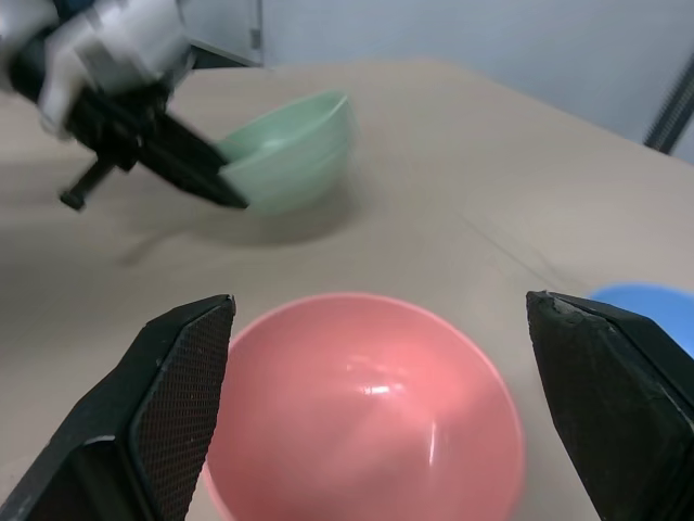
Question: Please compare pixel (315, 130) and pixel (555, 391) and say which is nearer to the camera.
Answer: pixel (555, 391)

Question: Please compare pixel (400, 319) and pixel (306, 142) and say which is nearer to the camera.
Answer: pixel (400, 319)

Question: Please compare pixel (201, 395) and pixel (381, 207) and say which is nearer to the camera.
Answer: pixel (201, 395)

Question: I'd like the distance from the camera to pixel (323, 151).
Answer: 29.9 centimetres

